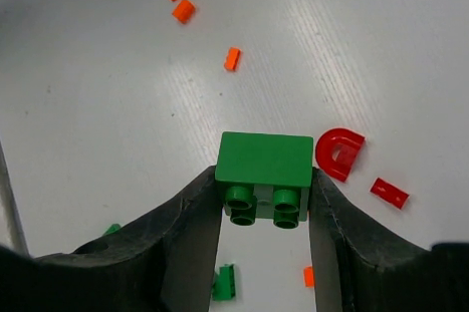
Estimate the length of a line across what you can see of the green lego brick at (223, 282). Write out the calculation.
Physical size ≈ 3.1 cm
Opposite edges: (223, 266), (223, 300)
Size in the image = 300 - 266 = 34 px
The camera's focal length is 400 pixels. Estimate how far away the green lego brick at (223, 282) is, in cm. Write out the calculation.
Distance = focal length · physical size / size in the image = 400 · 3.1 / 34 = 36.5 cm
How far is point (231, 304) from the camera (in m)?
0.390
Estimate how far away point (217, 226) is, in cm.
13.5
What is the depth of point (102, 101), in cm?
45.7
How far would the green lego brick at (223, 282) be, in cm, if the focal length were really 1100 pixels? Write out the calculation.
Distance = focal length · physical size / size in the image = 1100 · 3.1 / 34 = 100.3 cm
